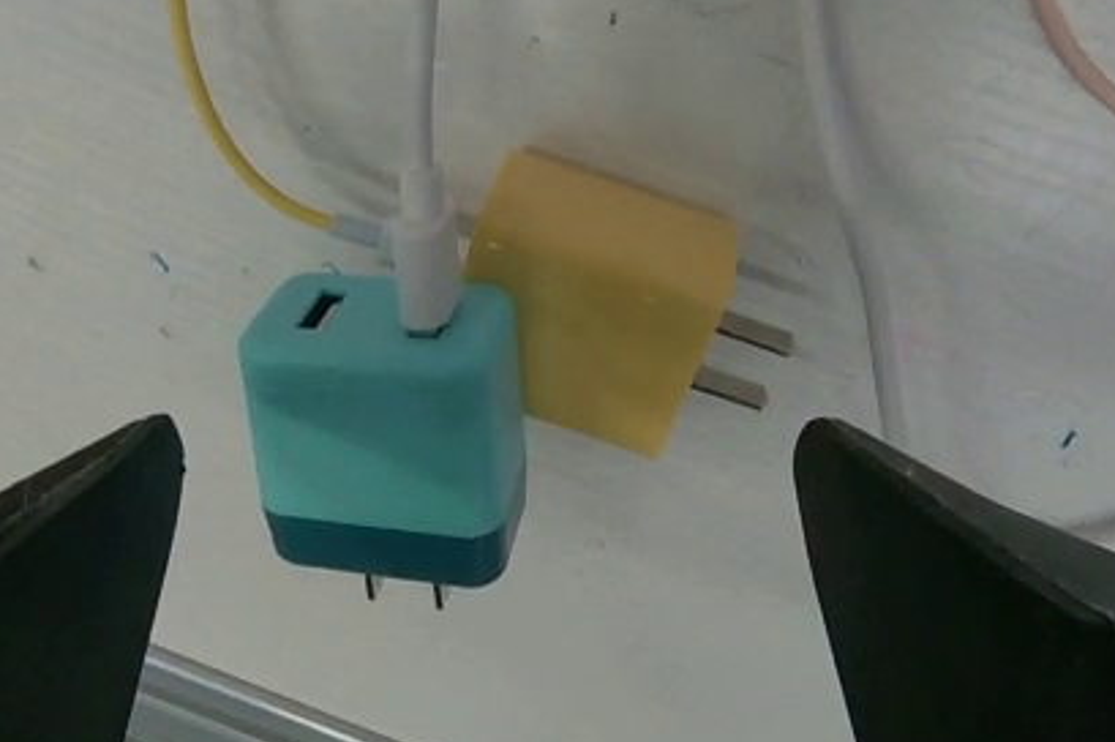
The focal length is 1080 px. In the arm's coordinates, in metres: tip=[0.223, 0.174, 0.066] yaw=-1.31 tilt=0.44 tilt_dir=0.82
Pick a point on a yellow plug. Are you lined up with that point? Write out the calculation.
Yellow plug: pixel (606, 306)
Going straight down, the gripper lands at: (503, 405)
Error right in the image ≈ 0.011 m
Error up in the image ≈ 0.005 m
Image right, in the arm's axes = (cos(yaw), sin(yaw)) = (cos(-1.31), sin(-1.31)) = (0.258, -0.966)
Image up, in the arm's axes = (-sin(yaw), cos(yaw)) = (0.966, 0.258)
Move = error right · image right + error up · image up = 0.011 · (0.258, -0.966) + 0.005 · (0.966, 0.258) = (0.008, -0.009) m
Target = tip + move = (0.223, 0.174) + (0.008, -0.009) = (0.231, 0.165) m
Distance to move = √(0.008² + (-0.009)²) = 0.012 m
Lined up (within 0.02 m)? 0.012 < 0.02, so yes
